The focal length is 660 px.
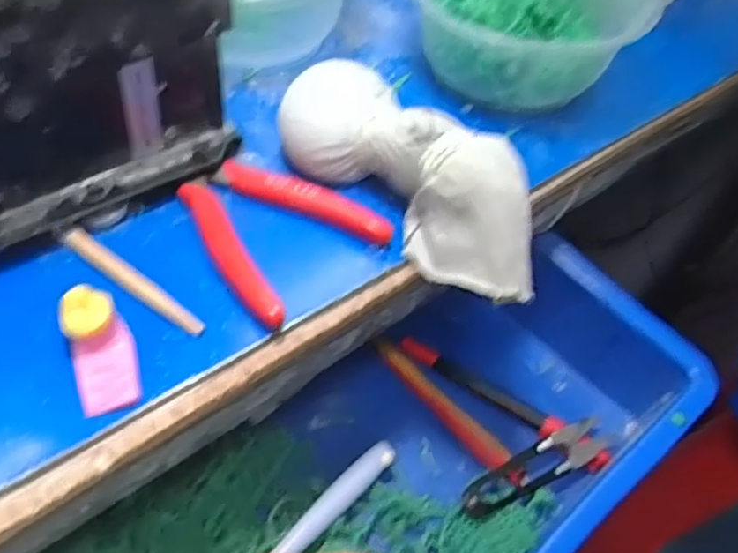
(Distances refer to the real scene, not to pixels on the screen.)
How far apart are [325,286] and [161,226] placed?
8.4 cm

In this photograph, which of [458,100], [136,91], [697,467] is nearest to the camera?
[136,91]

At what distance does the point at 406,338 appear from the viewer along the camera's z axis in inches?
17.19

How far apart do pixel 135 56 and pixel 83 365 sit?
12.9 cm

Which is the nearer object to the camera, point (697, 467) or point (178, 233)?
point (178, 233)

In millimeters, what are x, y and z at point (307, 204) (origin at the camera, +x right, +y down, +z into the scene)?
(-30, -35, 319)

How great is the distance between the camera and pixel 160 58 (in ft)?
0.919

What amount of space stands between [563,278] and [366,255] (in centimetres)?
15.5

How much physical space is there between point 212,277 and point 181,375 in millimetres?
51

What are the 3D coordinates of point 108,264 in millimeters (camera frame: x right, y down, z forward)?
(-117, -5, 289)

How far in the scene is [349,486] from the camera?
1.231 feet

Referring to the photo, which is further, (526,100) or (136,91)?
(526,100)

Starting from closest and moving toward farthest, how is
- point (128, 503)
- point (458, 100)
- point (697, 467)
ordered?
point (128, 503), point (458, 100), point (697, 467)

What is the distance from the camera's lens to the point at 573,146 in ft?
1.224

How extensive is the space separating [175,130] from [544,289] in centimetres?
24.9

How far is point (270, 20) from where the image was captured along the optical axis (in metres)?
0.413

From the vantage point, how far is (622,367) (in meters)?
0.419

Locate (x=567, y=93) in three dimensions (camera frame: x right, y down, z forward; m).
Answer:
(0.109, -0.101, 0.374)

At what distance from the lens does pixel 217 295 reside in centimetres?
28.7

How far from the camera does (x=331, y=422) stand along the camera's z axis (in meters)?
0.404

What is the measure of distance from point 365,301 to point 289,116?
10.3 centimetres

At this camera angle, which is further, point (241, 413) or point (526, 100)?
point (526, 100)

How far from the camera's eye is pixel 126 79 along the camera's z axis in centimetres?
28.0
